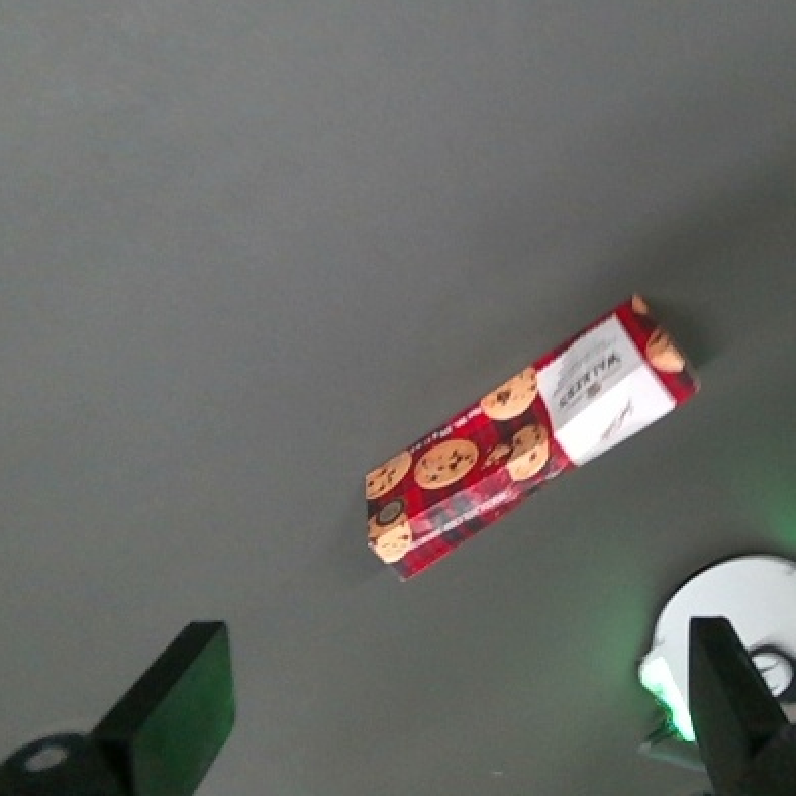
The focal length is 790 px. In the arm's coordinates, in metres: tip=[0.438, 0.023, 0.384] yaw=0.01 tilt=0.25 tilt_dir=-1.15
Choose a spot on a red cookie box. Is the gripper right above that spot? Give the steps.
Red cookie box: pixel (619, 374)
Where the gripper would land: (430, 229)
Gap right in the image ≈ 0.113 m
Gap up in the image ≈ -0.079 m
Image right, in the arm's axes = (cos(yaw), sin(yaw)) = (cos(0.01), sin(0.01)) = (1.000, 0.010)
Image up, in the arm's axes = (-sin(yaw), cos(yaw)) = (-0.010, 1.000)
Move = gap right × image right + gap up × image up = 0.113 × (1.000, 0.010) + (-0.079) × (-0.010, 1.000) = (0.114, -0.078) m
New position = tip + move = (0.438, 0.023) + (0.114, -0.078) = (0.552, -0.055) m
Distance to move = √(0.114² + (-0.078)²) = 0.138 m
Lined up (within 0.02 m)? 0.138 ≥ 0.02, so no
